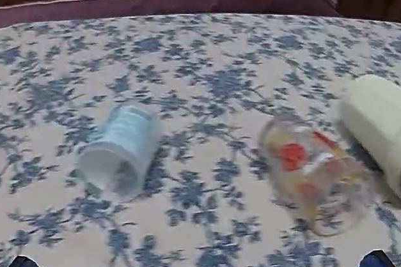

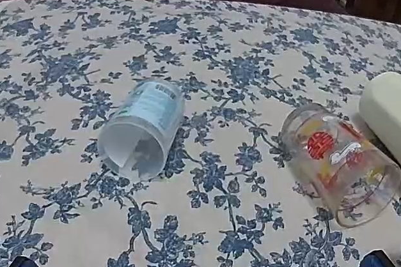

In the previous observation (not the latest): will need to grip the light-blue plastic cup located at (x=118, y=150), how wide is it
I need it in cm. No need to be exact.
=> 6 cm
